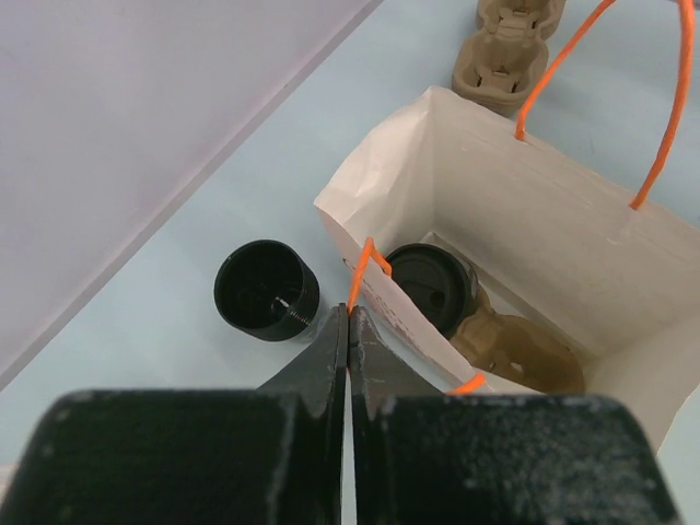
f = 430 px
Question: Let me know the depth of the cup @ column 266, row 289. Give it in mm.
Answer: ~461 millimetres.

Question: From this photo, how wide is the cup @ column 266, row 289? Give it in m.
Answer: ~0.101 metres.

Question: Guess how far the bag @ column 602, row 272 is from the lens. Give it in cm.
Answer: ~30.7 centimetres.

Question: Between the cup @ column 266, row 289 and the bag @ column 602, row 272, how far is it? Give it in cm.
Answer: ~31.5 centimetres.

